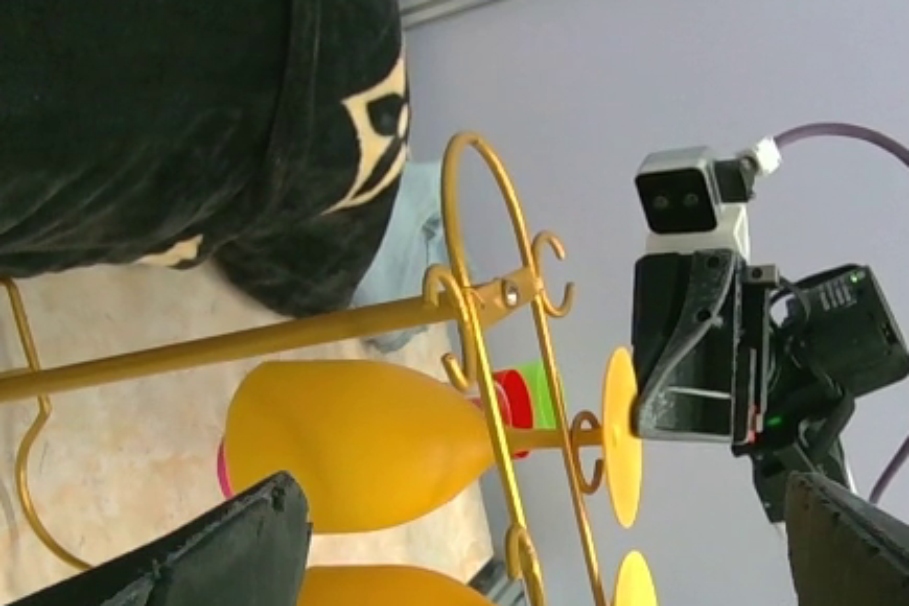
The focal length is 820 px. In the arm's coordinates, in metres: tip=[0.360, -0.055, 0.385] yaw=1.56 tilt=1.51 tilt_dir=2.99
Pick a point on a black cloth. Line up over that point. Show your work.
Black cloth: pixel (128, 78)
Where the gripper would land: left of the image
Offset right in the image ≈ 0.003 m
Offset up in the image ≈ 0.220 m
Image right, in the arm's axes = (cos(yaw), sin(yaw)) = (cos(1.56), sin(1.56)) = (0.011, 1.000)
Image up, in the arm's axes = (-sin(yaw), cos(yaw)) = (-1.000, 0.011)
Move = offset right · image right + offset up · image up = 0.003 · (0.011, 1.000) + 0.220 · (-1.000, 0.011) = (-0.220, 0.005) m
Target = tip + move = (0.360, -0.055) + (-0.220, 0.005) = (0.140, -0.050) m
Length of the move = √((-0.220)² + 0.005²) = 0.220 m
Already lined up (within 0.02 m)? 0.220 ≥ 0.02, so no
